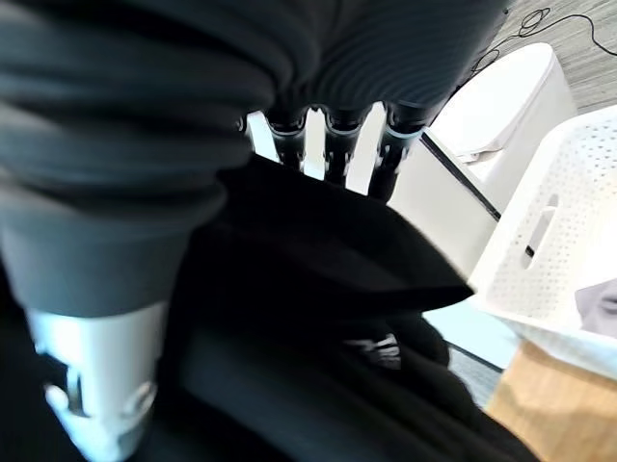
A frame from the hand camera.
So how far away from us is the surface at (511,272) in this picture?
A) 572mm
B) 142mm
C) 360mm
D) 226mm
C)
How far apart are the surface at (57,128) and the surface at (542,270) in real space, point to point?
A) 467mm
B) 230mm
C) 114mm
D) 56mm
A)
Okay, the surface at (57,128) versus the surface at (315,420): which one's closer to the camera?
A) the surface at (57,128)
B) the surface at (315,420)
A)
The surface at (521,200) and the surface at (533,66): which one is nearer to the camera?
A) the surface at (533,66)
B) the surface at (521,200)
B)
